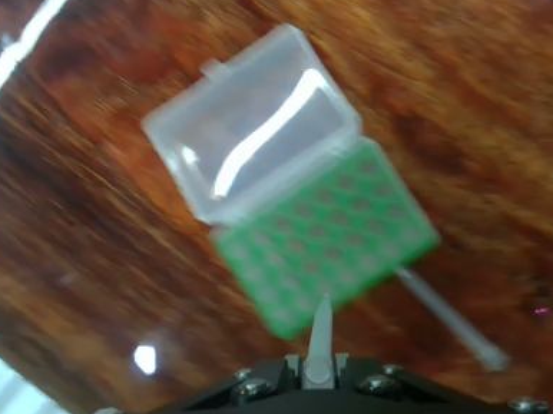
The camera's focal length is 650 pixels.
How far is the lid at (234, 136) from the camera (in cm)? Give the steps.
Physical size ≈ 15.9 cm
Endpoints: (173, 176), (328, 76)
Size in the image = √((328 − 173)² + (176 − 76)²) = 184 px
Distance from the camera = focal length × physical size / size in the image = 650 × 15.9 / 184 = 56.2 cm
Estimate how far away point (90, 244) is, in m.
0.568
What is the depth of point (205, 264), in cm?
56.6
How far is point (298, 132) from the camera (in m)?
0.551
